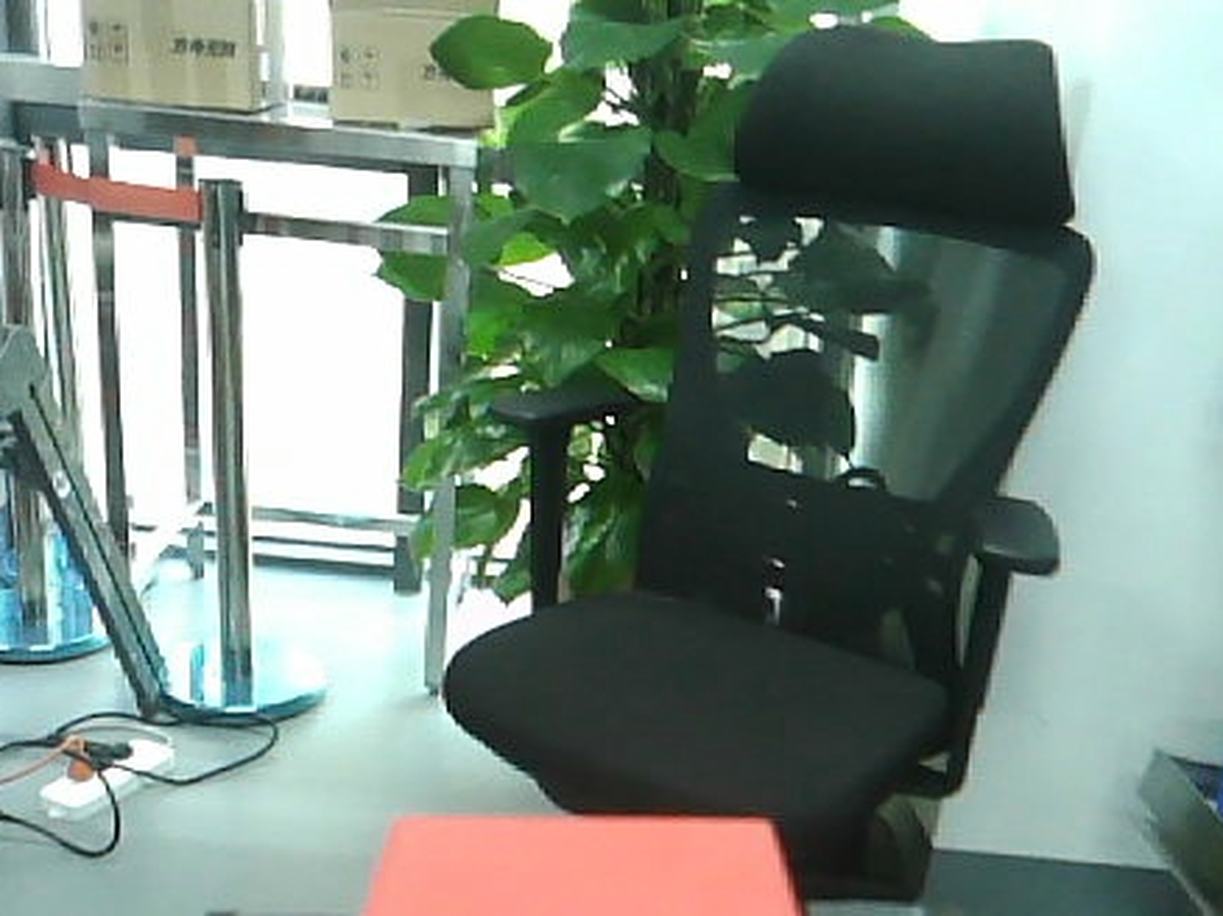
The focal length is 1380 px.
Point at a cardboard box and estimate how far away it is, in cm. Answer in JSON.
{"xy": [180, 54], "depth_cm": 214.7}
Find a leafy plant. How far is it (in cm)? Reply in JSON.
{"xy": [612, 141], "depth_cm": 193.9}
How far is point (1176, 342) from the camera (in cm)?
166.0
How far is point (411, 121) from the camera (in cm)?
220.3
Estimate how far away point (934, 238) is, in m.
1.644
